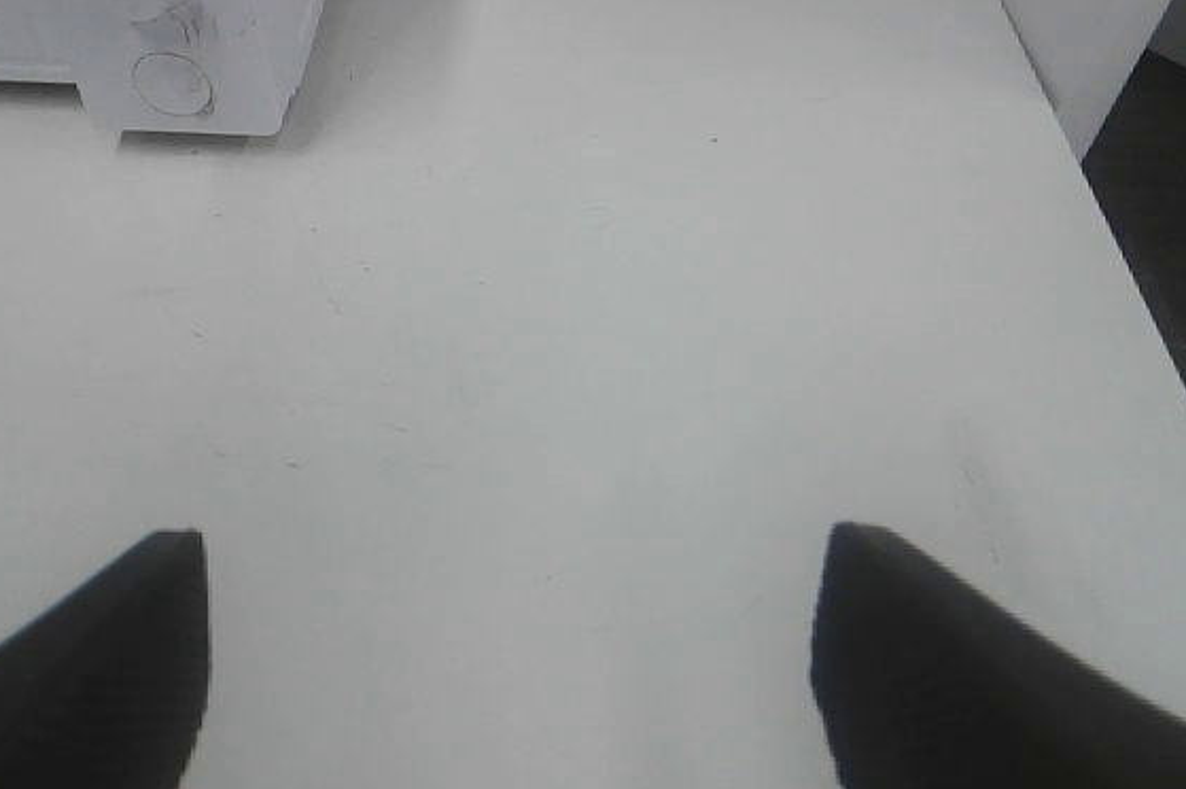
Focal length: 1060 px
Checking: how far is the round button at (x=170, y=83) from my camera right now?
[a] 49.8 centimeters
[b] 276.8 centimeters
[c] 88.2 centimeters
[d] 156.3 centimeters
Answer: a
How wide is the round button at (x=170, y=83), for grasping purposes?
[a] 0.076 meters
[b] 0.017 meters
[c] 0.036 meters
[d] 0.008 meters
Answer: c
